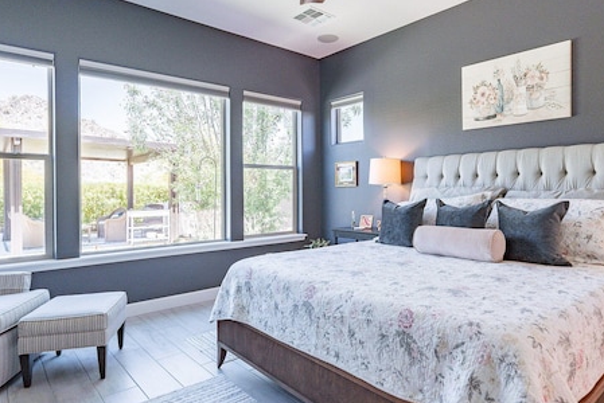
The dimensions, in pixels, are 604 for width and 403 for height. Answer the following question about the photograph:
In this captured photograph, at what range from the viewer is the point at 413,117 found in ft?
13.5

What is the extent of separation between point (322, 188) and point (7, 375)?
3.81 metres

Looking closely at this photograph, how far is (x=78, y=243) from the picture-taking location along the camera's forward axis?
3.53 meters

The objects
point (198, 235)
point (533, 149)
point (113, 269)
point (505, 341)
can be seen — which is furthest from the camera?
point (198, 235)

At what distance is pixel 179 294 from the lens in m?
4.09

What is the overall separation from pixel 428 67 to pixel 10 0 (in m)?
3.89

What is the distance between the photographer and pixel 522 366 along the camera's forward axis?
1.16 meters

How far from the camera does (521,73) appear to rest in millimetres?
3162

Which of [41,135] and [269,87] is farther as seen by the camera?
[269,87]

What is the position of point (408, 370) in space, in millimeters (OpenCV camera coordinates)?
(423, 663, 1475)

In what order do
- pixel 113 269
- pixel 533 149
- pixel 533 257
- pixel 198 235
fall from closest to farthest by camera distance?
pixel 533 257, pixel 533 149, pixel 113 269, pixel 198 235

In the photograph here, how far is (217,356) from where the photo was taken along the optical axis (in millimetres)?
2738

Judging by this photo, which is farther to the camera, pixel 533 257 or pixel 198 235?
pixel 198 235

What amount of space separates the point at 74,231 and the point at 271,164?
2306 mm

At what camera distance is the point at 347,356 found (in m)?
1.72

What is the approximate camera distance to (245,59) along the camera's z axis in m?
4.54

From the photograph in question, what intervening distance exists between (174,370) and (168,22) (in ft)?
11.1

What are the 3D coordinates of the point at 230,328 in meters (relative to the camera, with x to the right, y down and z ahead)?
(-0.47, 0.85, 2.58)

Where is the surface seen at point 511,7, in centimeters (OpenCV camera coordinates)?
(192, -178, 321)

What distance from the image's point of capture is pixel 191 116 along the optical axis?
14.0 ft

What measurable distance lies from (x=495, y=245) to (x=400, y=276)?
753mm

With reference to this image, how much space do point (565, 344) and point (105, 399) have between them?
2410 mm

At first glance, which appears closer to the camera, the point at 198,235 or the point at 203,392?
the point at 203,392
